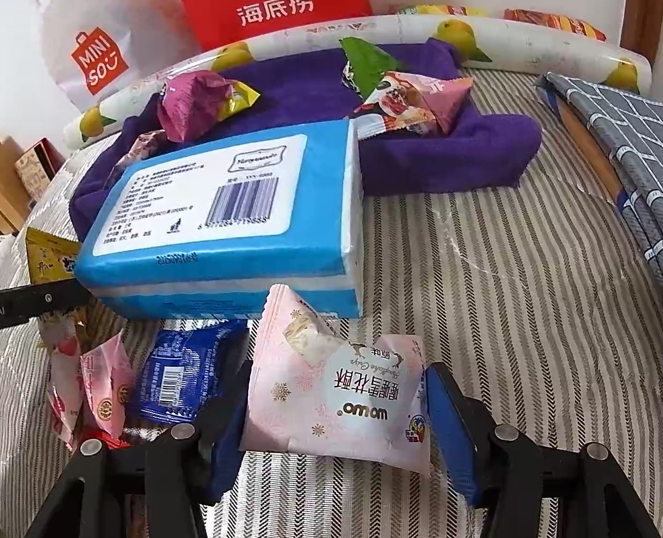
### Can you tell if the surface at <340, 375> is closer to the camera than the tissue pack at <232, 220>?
Yes.

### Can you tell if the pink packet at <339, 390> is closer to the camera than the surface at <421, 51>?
Yes.

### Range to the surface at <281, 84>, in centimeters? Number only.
31.7

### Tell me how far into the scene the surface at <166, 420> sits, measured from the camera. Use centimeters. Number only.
12.4

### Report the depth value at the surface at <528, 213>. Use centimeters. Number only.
17.9

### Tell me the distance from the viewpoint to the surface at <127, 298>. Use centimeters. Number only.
15.6

